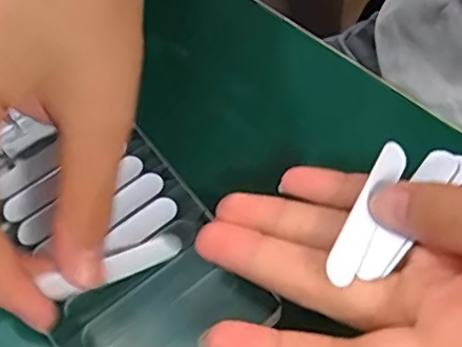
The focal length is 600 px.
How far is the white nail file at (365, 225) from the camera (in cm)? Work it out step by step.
Edges: (398, 144), (333, 285)
Physical size ~ 4.8 cm
Size in the image = sqrt((398 - 333)**2 + (285 - 144)**2) = 155 px
Distance from the camera = focal length * physical size / size in the image = 600 * 4.8 / 155 = 18.6 cm
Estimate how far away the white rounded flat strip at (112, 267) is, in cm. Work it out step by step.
Edges: (40, 290), (182, 243)
Physical size ~ 5.1 cm
Size in the image = sqrt((182 - 40)**2 + (290 - 243)**2) = 150 px
Distance from the camera = focal length * physical size / size in the image = 600 * 5.1 / 150 = 20.4 cm
